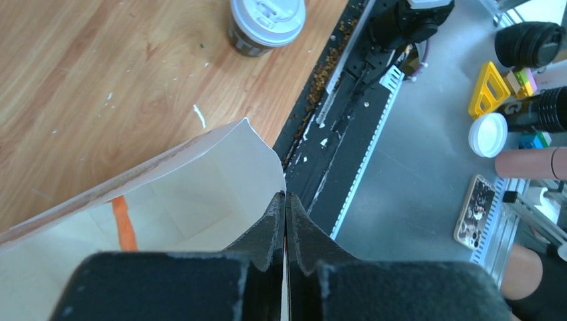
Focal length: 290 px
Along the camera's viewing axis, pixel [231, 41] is 38.7 cm out.
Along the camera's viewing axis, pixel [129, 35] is 35.5 cm out.
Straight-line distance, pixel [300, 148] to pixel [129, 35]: 27.2 cm.
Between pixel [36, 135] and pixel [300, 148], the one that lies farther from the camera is pixel [300, 148].
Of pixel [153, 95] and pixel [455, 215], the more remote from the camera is pixel [455, 215].
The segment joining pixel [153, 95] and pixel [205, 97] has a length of 6.5 cm.
